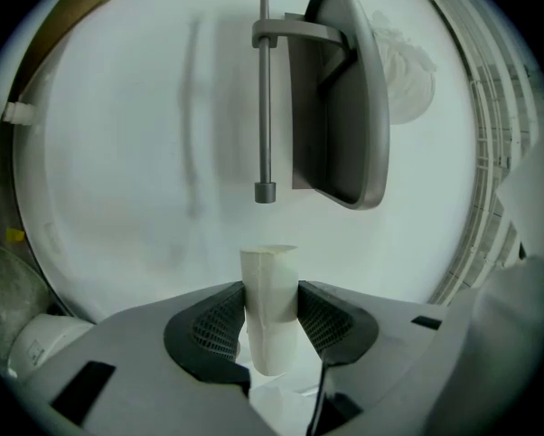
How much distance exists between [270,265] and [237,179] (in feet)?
0.37

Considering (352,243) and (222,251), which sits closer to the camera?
(222,251)

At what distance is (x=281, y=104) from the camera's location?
0.14 metres

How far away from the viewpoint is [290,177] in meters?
0.17

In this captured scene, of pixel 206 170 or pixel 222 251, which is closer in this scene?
pixel 206 170

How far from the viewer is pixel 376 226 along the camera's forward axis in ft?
0.73

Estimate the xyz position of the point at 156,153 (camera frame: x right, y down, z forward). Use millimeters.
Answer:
(-143, -81, 130)

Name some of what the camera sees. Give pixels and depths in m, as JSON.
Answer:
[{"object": "tube", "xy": [271, 298], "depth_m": 0.096}]

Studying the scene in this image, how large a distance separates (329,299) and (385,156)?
0.10m

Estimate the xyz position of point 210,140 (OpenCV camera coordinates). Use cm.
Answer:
(-7.3, -9.1, 14.0)

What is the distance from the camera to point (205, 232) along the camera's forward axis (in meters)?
0.18

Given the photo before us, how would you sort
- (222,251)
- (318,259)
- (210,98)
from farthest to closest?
1. (318,259)
2. (222,251)
3. (210,98)

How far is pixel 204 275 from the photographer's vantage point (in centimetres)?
19.9

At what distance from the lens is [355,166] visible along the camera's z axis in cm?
9.9

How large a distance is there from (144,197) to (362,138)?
0.25 m

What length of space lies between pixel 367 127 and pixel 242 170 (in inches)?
5.23

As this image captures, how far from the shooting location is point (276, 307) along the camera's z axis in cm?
9.7

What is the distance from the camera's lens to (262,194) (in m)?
0.11
